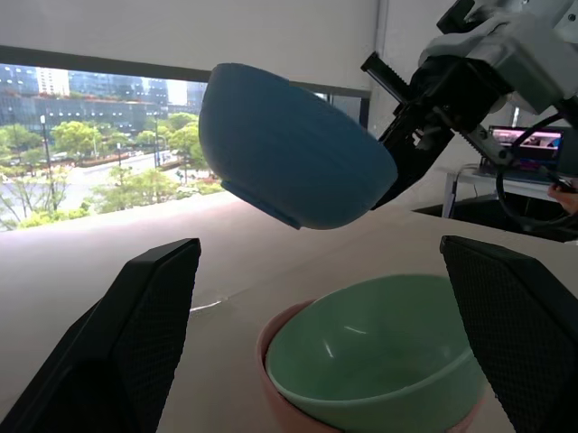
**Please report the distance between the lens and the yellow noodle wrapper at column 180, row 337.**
not in the image

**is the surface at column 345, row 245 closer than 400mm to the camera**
nope

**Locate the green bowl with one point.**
column 380, row 361

